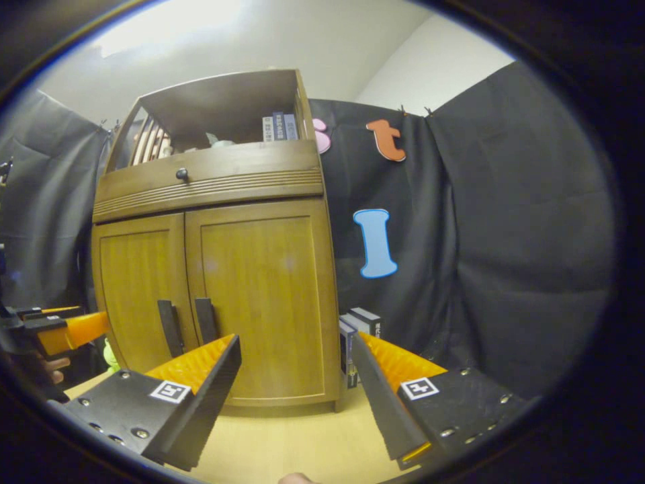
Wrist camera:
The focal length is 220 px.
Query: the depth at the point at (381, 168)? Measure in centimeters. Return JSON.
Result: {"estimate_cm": 90.4}
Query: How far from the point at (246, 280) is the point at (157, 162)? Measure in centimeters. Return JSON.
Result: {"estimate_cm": 35.8}
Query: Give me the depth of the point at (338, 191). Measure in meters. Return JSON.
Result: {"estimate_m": 0.842}
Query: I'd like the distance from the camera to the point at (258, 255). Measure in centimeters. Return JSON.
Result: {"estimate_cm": 37.6}
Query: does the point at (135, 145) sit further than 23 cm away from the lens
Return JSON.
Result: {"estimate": true}
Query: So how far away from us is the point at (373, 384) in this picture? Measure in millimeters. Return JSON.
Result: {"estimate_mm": 90}
